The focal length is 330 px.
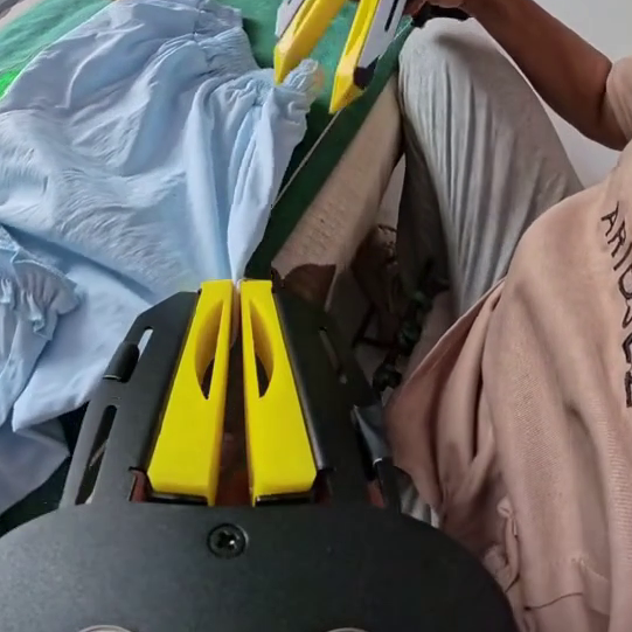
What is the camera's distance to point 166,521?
0.048m

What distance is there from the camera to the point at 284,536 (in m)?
0.051

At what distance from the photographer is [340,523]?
0.180ft

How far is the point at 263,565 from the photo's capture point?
0.047m

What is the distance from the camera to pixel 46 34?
41.0cm

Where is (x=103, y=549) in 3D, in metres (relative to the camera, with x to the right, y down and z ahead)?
(-0.033, 0.042, 0.041)

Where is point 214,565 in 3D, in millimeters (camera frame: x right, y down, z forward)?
(-14, 42, 45)

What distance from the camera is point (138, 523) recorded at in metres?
0.046

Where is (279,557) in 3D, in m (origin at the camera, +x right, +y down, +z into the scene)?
(-0.004, 0.041, 0.048)

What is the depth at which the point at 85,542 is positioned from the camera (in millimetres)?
40

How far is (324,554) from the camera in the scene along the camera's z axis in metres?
0.050

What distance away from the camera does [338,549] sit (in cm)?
5.1
